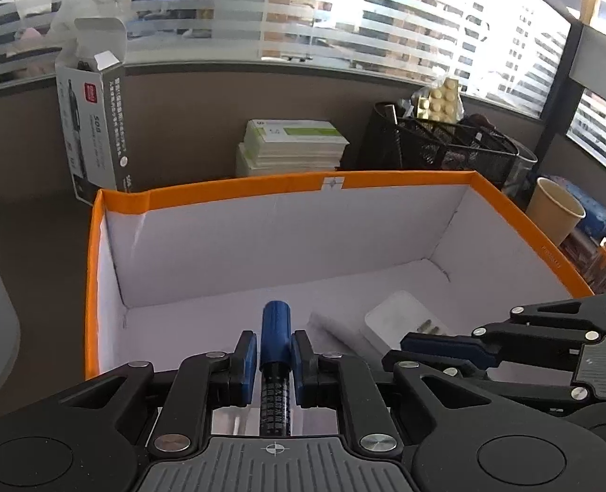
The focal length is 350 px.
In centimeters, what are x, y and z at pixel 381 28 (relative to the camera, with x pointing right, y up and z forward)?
(9.0, 23.7, 32.6)

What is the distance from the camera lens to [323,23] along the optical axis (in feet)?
1.001

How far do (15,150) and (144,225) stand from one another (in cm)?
23.0

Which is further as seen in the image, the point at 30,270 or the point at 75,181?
the point at 75,181

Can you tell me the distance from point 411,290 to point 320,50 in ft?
0.833

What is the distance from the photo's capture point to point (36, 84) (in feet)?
0.757

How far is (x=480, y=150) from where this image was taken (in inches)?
13.28

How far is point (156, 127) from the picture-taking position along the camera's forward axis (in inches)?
12.38

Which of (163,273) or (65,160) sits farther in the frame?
(65,160)

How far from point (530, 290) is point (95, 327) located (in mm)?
284

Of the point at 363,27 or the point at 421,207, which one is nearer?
the point at 421,207

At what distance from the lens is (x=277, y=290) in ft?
0.892

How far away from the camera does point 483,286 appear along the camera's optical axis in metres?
0.280

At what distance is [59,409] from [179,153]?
322mm

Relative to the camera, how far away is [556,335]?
0.129 m

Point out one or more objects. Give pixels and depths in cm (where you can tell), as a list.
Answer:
- paper cup [556, 210]: 32.0 cm
- blue-capped black marker [276, 335]: 13.3 cm
- grey carton [97, 133]: 23.8 cm
- orange-rimmed white box [229, 191]: 19.4 cm
- black mesh basket [441, 147]
- white adaptor [398, 316]: 25.1 cm

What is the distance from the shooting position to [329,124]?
0.373 meters

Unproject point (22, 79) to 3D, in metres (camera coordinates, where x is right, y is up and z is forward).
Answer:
(-0.259, 0.162, 0.224)
